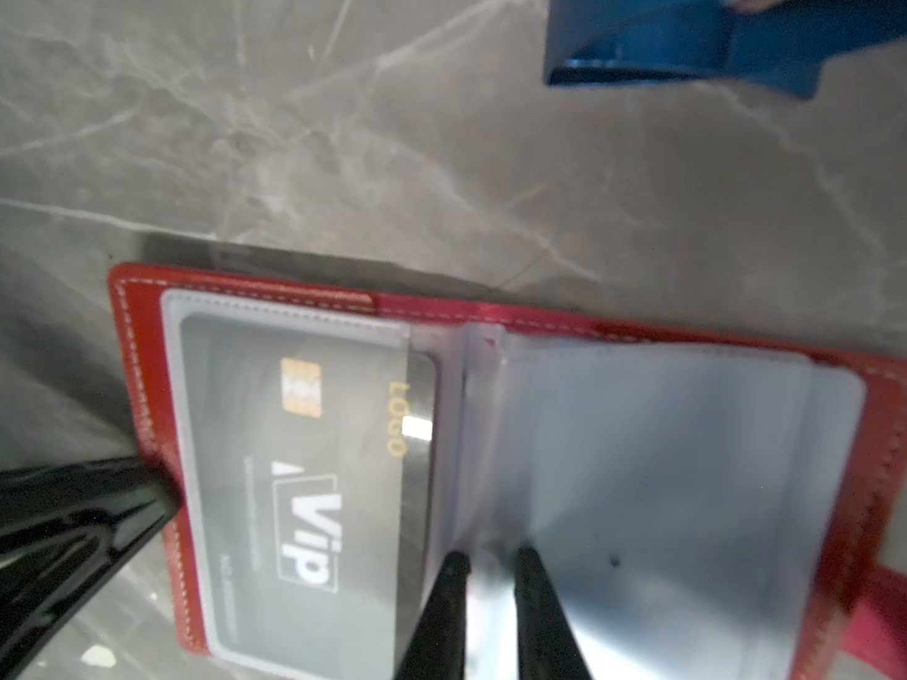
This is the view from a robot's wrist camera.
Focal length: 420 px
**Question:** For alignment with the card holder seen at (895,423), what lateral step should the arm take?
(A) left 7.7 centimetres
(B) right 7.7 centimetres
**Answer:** B

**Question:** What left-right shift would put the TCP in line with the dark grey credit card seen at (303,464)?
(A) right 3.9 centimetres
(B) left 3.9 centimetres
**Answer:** B

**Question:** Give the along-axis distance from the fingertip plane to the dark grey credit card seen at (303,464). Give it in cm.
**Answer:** 1.1 centimetres.

